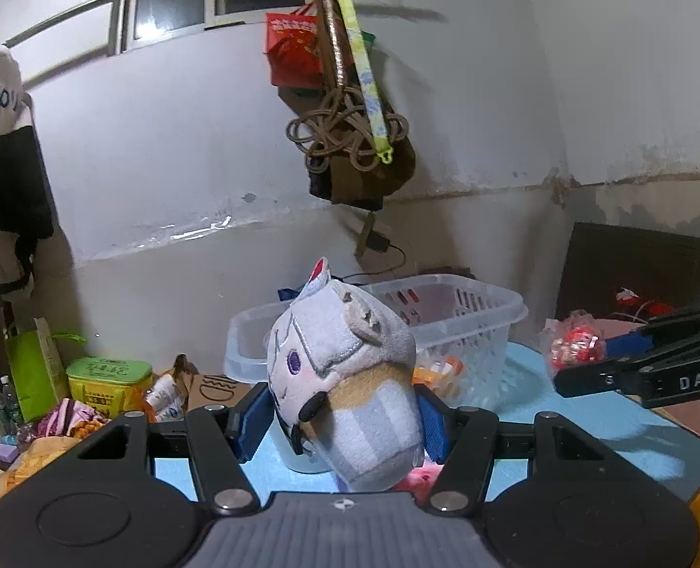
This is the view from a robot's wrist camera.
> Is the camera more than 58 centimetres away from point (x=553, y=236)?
Yes.
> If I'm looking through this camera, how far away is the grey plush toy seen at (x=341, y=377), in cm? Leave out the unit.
11.9
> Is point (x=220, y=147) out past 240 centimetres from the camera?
No.
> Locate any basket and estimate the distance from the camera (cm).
(x=478, y=323), 29.4 centimetres
